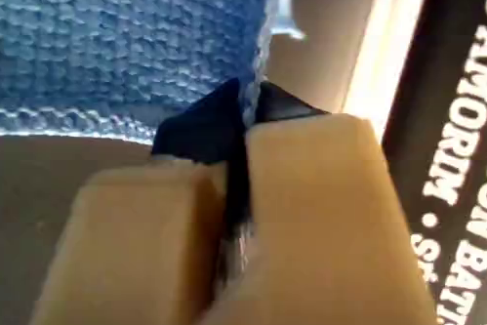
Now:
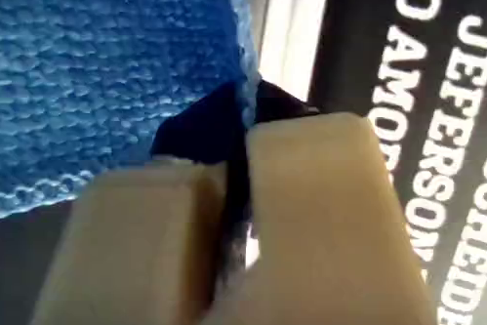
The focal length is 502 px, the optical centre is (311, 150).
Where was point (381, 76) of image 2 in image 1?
[467, 70]
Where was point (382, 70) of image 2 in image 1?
[468, 65]
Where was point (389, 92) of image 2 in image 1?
[473, 84]
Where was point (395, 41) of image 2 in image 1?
[482, 39]
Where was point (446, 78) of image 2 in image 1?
out of view
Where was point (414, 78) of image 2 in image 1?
out of view
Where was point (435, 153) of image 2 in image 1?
out of view
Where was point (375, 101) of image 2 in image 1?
[459, 91]
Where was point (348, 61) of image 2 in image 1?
[439, 55]
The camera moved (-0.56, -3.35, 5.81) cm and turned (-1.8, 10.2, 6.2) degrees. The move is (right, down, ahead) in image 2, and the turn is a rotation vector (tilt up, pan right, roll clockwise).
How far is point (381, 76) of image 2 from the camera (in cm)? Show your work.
In image 1: (467, 70)
Lens distortion: small
Without the rotation = (467, 70) rotated by (1.8, -10.2, -6.2) degrees = (364, 46)
Shift in y = 46 - 76 = -30 px
Pixels from centre = 46 - 150 = -104 px
Depth = (focal length × move down - pixels from centre × move ahead) / shift = (502 × (-3.35) - (-104) × 5.81) / (-30) = (-1681.7 - (-604.24)) / (-30) = -1077.46 / (-30) = 35.9 cm
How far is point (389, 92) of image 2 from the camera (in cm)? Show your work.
In image 1: (473, 84)
Lens distortion: small
Without the rotation = (473, 84) rotated by (1.8, -10.2, -6.2) degrees = (371, 59)
Shift in y = 59 - 92 = -33 px
Pixels from centre = 59 - 150 = -91 px
Depth = (focal length × move down - pixels from centre × move ahead) / shift = (502 × (-3.35) - (-91) × 5.81) / (-33) = (-1681.7 - (-528.71)) / (-33) = -1152.99 / (-33) = 34.9 cm
